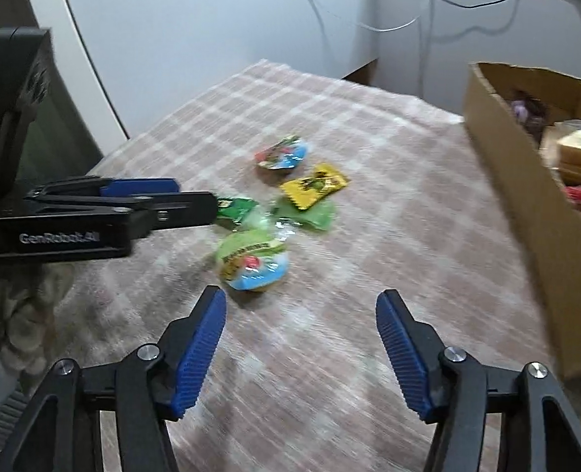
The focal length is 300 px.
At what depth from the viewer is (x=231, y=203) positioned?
0.22m

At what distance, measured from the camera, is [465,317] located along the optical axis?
5.74 inches

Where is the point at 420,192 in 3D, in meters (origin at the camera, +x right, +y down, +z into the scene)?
(0.095, -0.031, 0.205)

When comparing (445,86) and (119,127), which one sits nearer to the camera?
(119,127)

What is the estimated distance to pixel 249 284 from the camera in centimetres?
16.1

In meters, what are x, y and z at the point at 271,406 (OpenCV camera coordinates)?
(-0.010, 0.086, 0.135)

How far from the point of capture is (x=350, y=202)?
0.690ft

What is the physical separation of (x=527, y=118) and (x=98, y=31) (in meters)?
0.42

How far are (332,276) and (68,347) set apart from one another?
0.20 meters

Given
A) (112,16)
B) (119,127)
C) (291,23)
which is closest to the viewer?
(112,16)

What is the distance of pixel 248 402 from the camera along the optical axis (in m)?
0.14

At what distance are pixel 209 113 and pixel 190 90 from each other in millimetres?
90

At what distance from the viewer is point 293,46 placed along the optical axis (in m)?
0.47

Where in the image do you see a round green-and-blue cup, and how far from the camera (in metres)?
[254,260], 0.171 metres

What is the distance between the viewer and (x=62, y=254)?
9.5 centimetres

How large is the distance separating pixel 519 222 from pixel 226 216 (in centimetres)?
20.8

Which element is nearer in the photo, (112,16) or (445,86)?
(112,16)

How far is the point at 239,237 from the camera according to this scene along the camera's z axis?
0.626 feet
